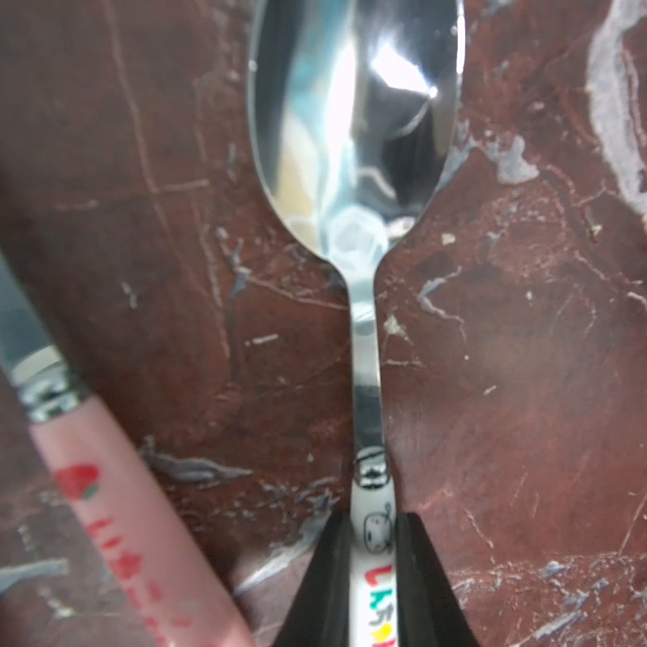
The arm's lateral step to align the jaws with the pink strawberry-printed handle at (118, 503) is five centimetres left.
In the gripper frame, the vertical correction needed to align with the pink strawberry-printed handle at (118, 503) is three centimetres up.
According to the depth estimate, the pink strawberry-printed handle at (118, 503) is six centimetres from the camera.
